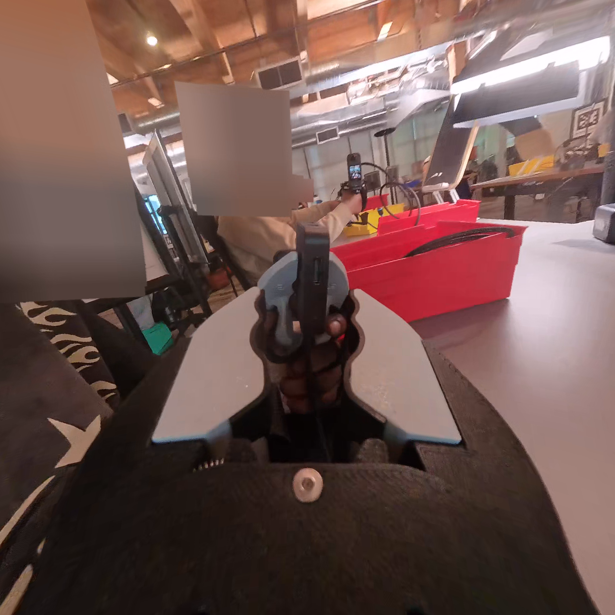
### How far does the camera sit from point (33, 562)? No need to be exact. Reply in plain English.
The scene depth at point (33, 562) is 14cm.

### Estimate the real-world distance between point (33, 562) and point (609, 390). No need to be exact. Reply in plain English.
The estimated distance from point (609, 390) to point (33, 562) is 41cm.

### Of point (269, 321) and point (126, 424), which lies nearer to the camera? Reply in plain English.
Depth-wise, of point (269, 321) and point (126, 424), the nearer is point (126, 424).

